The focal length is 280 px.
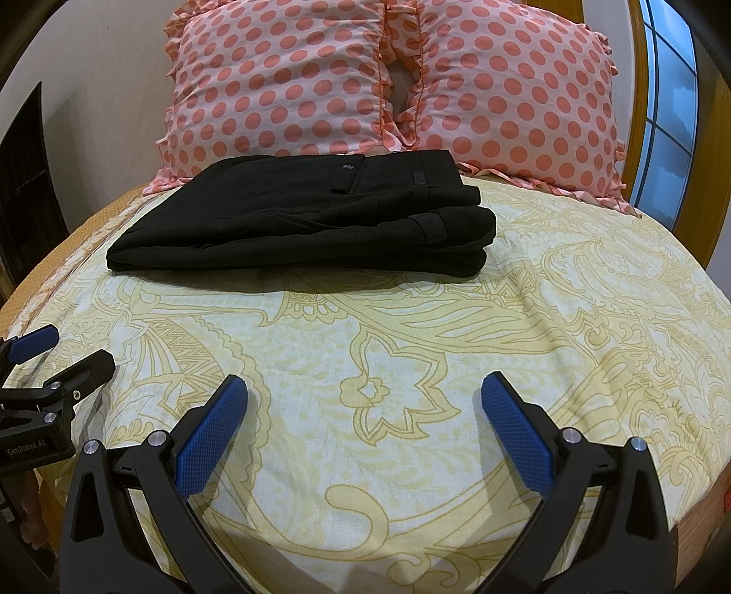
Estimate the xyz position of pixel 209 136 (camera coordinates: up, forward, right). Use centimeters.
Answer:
(27.4, 36.9, -26.3)

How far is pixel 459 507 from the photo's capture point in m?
0.077

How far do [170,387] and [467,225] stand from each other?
0.188 metres

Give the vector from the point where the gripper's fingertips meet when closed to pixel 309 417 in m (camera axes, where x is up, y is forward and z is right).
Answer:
(-0.014, -0.021, -0.024)

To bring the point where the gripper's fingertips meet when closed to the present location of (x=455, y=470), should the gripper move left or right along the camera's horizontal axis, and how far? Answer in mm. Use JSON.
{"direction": "right", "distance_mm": 34}

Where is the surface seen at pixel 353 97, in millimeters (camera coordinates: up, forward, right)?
(310, 355, -16)

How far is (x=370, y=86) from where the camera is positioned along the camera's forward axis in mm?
354

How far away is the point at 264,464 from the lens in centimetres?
9.1

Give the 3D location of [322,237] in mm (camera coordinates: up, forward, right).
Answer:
(35, 159, -24)

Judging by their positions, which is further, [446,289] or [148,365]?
[446,289]

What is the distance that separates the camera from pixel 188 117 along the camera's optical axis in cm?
35.4

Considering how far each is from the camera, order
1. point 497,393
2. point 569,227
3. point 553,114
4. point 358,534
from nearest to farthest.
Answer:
point 358,534
point 497,393
point 569,227
point 553,114

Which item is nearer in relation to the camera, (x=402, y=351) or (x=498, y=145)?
(x=402, y=351)

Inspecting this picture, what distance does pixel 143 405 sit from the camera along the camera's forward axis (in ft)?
0.332

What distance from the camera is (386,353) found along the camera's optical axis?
13.5cm

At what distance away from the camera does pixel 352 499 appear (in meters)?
0.082

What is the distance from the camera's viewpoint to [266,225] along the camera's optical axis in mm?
165

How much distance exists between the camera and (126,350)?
0.129 m

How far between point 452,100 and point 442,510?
46.7 cm

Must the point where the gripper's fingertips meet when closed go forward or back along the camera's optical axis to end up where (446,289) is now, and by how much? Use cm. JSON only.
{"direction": "forward", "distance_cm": 4.2}

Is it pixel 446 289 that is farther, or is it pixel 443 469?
pixel 446 289

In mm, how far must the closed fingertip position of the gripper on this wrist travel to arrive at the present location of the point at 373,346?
16

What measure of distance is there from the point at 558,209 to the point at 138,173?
37.33 inches

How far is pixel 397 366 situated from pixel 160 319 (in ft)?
0.503

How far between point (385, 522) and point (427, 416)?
4.8cm

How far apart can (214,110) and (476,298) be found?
1.610 ft

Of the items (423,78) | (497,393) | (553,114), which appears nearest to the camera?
(497,393)
